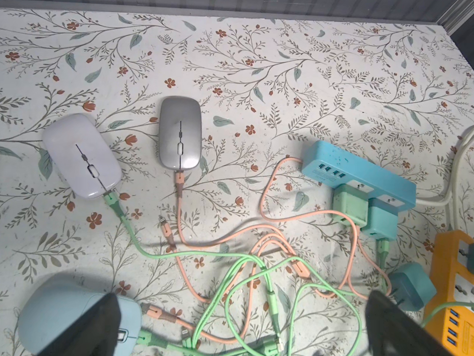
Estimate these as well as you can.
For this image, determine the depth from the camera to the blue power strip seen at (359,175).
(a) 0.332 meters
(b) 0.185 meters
(a) 0.332 meters
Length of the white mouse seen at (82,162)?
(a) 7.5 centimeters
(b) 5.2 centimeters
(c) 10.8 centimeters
(c) 10.8 centimeters
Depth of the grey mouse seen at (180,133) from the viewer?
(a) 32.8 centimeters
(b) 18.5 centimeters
(a) 32.8 centimeters
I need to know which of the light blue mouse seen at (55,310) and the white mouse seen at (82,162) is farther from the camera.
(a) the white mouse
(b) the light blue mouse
(a) the white mouse
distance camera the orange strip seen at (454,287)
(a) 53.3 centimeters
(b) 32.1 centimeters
(b) 32.1 centimeters
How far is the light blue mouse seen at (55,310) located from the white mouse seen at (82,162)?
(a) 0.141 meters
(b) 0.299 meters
(a) 0.141 meters
